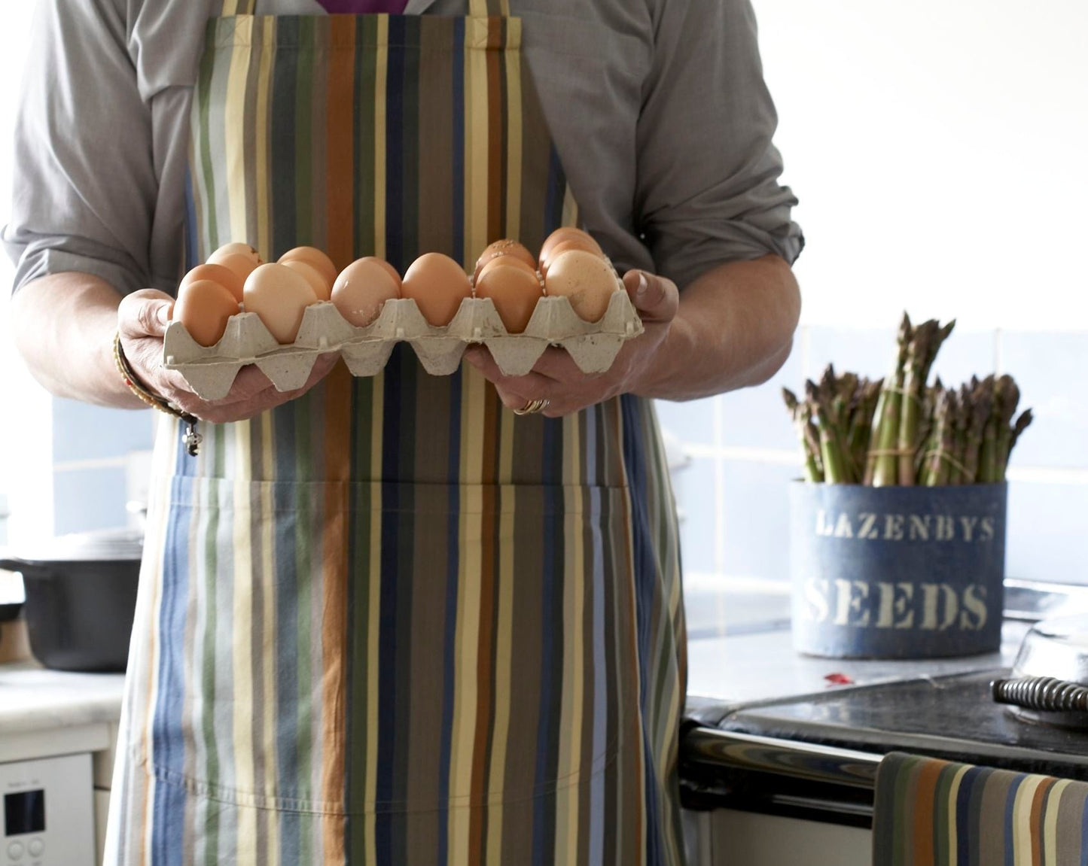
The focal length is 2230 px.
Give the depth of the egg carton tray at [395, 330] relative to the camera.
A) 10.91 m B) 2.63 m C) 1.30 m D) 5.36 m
C)
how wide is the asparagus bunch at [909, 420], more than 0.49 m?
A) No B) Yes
A)
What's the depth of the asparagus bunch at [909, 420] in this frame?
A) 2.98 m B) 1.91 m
B)
